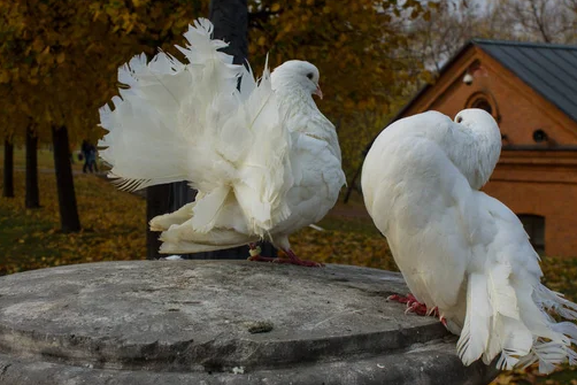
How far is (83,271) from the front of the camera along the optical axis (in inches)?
128

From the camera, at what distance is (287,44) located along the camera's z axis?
718cm

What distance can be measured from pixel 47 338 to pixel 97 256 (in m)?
8.69

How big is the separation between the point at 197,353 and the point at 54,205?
61.3 feet

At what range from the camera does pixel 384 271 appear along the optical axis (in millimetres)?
3840

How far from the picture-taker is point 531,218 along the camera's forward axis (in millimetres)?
14722

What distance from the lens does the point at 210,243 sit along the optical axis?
3345 millimetres

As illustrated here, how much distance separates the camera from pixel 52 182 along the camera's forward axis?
3017 cm

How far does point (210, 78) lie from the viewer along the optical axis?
318 centimetres

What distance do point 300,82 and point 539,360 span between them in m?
2.17

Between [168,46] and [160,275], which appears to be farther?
[168,46]

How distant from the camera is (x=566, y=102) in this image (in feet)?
45.6

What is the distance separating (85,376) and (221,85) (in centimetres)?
166

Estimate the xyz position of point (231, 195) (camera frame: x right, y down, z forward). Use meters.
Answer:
(-0.28, 0.02, 3.34)

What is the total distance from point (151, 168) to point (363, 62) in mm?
4932

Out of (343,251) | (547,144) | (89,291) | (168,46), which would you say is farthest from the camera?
(547,144)

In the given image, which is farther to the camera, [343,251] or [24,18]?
[343,251]

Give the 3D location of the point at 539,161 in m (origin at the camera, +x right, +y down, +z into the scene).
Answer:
(5.23, -0.65, 14.00)

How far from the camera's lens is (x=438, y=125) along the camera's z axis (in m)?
2.51

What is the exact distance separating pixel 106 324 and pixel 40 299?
1.71ft

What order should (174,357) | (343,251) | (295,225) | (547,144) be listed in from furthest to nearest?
(547,144), (343,251), (295,225), (174,357)

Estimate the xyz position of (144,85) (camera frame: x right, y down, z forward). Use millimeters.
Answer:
(-671, -497, 3111)

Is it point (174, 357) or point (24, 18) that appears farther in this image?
point (24, 18)
